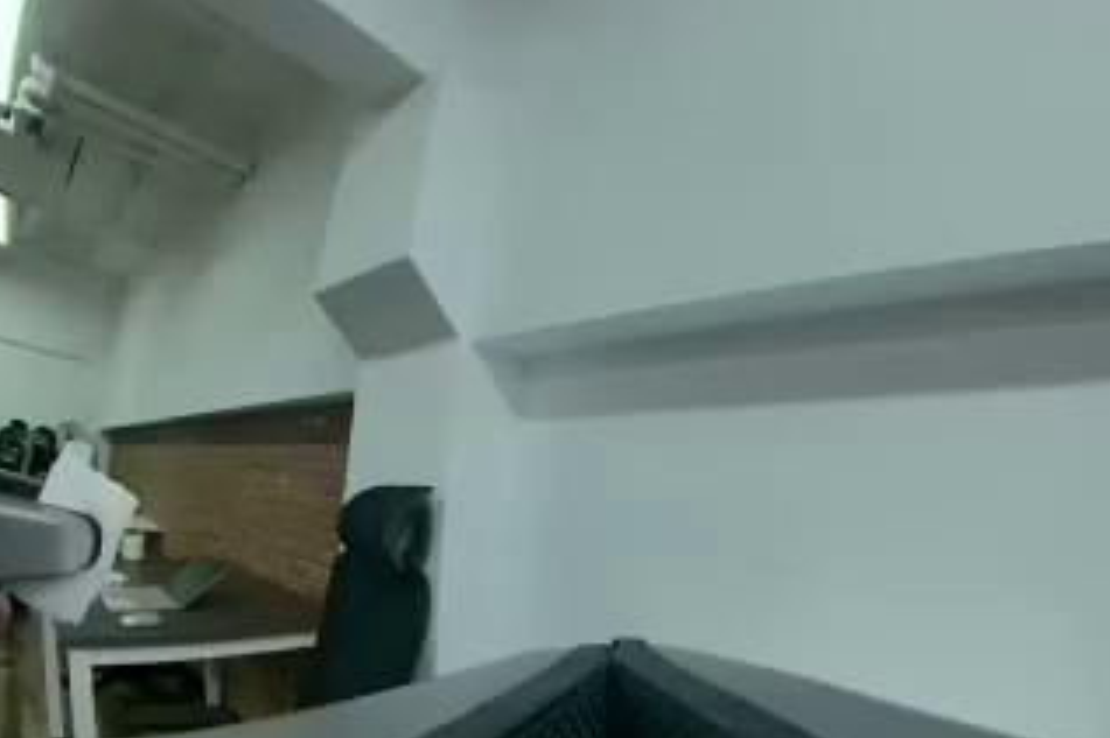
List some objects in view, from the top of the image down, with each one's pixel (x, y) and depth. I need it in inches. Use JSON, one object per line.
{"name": "laptop", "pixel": [194, 578], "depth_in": 50.2}
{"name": "black office chair", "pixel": [376, 613], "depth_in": 34.3}

